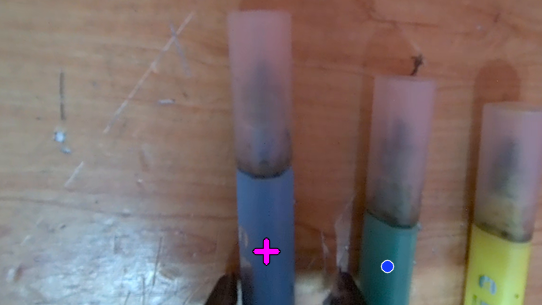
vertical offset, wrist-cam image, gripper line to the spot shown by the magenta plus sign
0.021 m up relative to the gripper axis.
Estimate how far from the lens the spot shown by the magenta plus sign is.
I'd estimate 0.081 m.
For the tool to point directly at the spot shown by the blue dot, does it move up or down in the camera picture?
Up.
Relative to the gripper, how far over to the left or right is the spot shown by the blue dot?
From here, 0.029 m right.
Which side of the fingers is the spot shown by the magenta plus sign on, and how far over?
Should be 0.004 m left.
